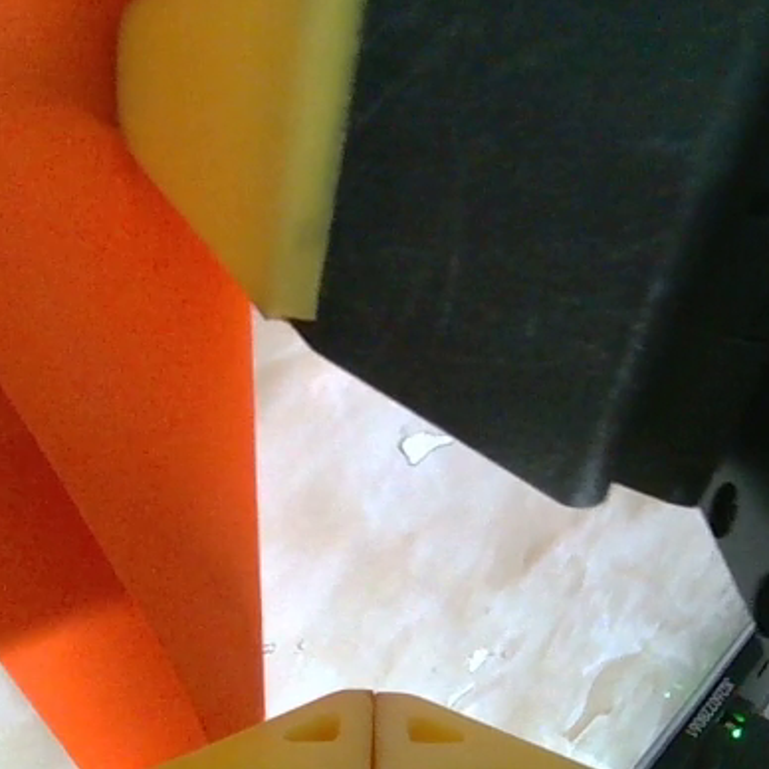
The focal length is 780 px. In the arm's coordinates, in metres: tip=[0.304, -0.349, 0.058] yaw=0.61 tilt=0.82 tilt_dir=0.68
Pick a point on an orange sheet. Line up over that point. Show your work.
Orange sheet: pixel (84, 361)
Spot straight below the gripper: (203, 614)
Offset right in the picture ≈ -0.011 m
Offset up in the picture ≈ 0.040 m
Picture right, in the arm's axes = (cos(yaw), sin(yaw)) = (cos(0.61), sin(0.61)) = (0.820, 0.573)
Picture up, in the arm's axes = (-sin(yaw), cos(yaw)) = (-0.573, 0.820)
Move = offset right × picture right + offset up × picture up = -0.011 × (0.820, 0.573) + 0.040 × (-0.573, 0.820) = (-0.032, 0.026) m
New position = tip + move = (0.304, -0.349) + (-0.032, 0.026) = (0.272, -0.323) m
Length of the move = √((-0.032)² + 0.026²) = 0.041 m
Lined up to begin with (within 0.02 m)? 0.041 ≥ 0.02, so no
